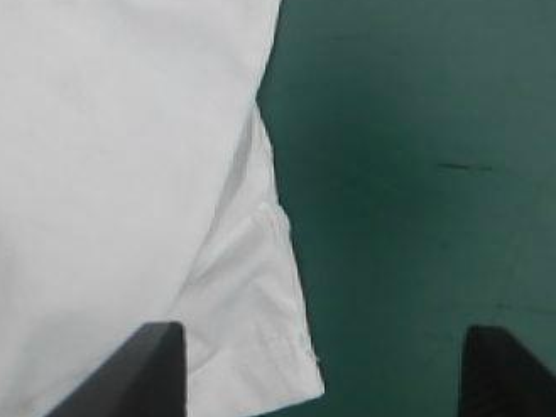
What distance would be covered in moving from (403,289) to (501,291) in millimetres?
30

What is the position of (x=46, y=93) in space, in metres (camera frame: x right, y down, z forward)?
(-0.068, -0.034, 0.248)

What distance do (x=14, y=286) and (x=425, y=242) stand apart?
12.0 centimetres

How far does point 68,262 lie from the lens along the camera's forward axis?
24.3cm

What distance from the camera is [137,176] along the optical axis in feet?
0.830

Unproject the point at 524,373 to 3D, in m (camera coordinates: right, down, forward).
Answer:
(0.030, 0.020, 0.103)

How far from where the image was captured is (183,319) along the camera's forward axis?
25.7cm

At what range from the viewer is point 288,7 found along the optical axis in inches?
9.64

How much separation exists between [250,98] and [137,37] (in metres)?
0.038

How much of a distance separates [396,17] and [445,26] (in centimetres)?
1.5

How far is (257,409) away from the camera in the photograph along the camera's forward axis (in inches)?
10.40

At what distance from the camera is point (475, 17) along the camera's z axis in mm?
242

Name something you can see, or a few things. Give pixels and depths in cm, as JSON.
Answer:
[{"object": "T-shirt", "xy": [29, 137], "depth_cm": 24.5}]

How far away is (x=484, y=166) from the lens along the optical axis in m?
0.249

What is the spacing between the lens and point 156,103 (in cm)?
25.2
